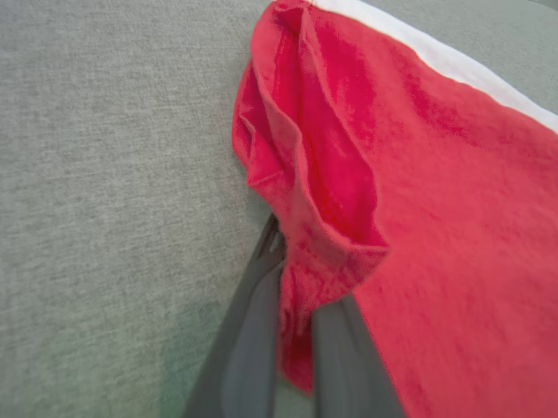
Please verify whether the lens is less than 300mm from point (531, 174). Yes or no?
Yes
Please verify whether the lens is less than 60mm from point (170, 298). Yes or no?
No
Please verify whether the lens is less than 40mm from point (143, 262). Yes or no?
No
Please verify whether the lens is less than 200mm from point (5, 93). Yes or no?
Yes
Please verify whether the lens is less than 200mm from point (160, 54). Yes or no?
Yes
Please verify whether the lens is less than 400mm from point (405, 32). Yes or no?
Yes
